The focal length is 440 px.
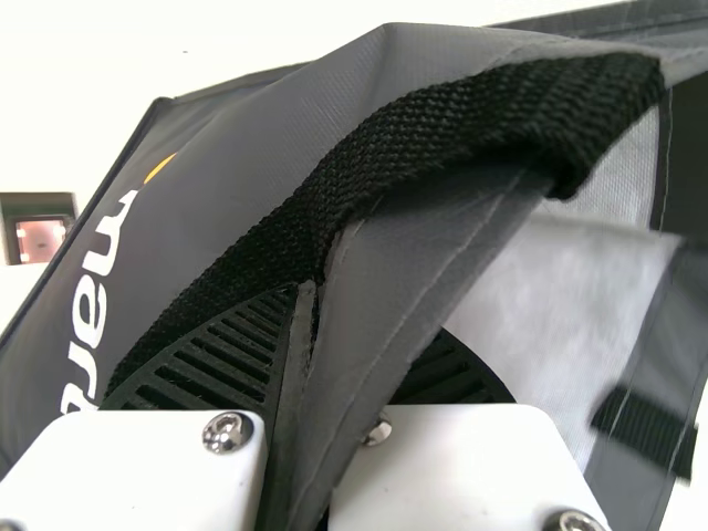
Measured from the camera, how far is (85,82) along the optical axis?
1.560 feet

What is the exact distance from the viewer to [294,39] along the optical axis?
2.115 feet

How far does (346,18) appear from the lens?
2.050ft

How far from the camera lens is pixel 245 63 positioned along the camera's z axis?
592 mm

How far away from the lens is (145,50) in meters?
0.514

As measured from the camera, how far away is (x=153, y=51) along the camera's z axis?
0.520 meters

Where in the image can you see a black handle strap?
[443, 138]
